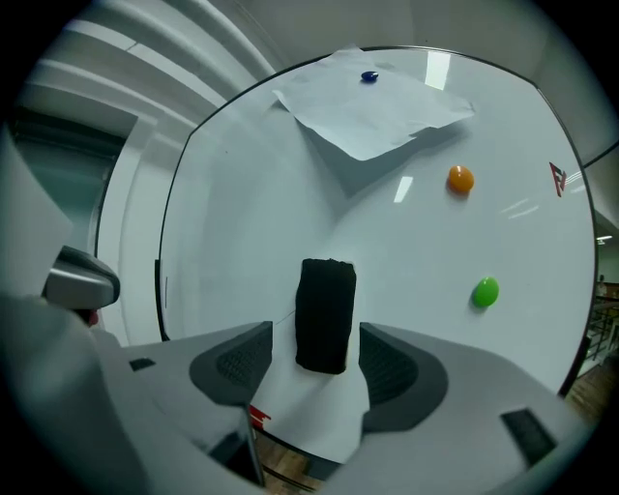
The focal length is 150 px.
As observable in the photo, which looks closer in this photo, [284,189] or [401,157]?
[401,157]

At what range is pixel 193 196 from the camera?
0.317 metres

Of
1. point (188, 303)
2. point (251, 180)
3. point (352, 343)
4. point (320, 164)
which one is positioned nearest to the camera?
point (352, 343)

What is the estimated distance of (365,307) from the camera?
142 mm

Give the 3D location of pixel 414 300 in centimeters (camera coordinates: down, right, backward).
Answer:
(5.1, 10.2, -12.3)

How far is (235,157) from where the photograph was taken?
253 mm

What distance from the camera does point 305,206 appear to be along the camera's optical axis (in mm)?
179

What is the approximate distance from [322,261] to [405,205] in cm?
10.4

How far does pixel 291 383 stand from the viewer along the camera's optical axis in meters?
0.167

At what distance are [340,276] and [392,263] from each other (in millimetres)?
58

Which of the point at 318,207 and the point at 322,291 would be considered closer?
the point at 322,291

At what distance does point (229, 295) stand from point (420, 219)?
0.288m

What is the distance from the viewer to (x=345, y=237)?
0.156 m

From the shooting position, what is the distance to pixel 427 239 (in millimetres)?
122

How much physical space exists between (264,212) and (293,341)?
18.3 centimetres

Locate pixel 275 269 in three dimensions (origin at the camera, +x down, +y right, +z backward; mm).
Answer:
(27, -48, -189)

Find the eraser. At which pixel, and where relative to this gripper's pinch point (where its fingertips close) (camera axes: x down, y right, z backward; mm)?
(324, 314), offset (5, 19, -17)

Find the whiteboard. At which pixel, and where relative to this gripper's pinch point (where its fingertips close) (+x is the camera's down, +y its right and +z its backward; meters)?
(271, 184), offset (-0.150, -0.053, -0.098)

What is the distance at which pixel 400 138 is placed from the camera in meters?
0.116
